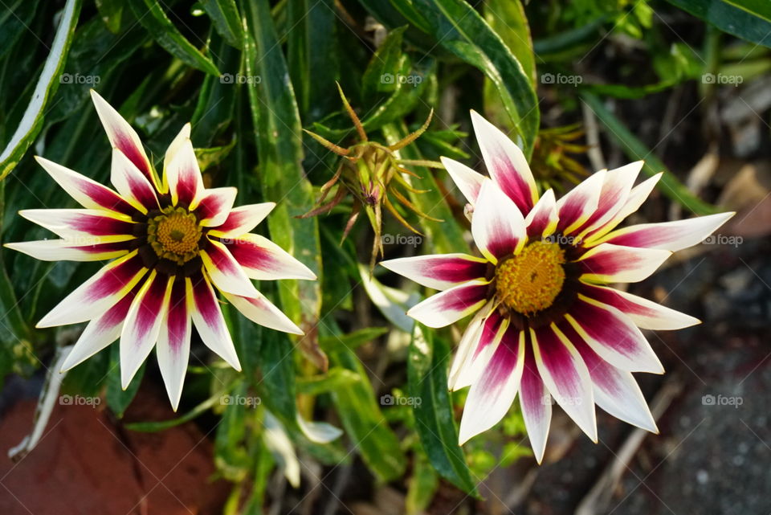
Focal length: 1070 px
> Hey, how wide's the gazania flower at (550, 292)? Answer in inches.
3.0 in
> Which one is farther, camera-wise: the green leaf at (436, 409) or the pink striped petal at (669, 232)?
the green leaf
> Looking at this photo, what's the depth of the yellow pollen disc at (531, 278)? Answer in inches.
9.8 in
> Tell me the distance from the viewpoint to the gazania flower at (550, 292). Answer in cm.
25.3 cm
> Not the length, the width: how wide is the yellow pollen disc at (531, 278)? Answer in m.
0.018 m
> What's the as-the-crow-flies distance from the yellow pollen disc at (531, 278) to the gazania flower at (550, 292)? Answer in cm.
0.7 cm
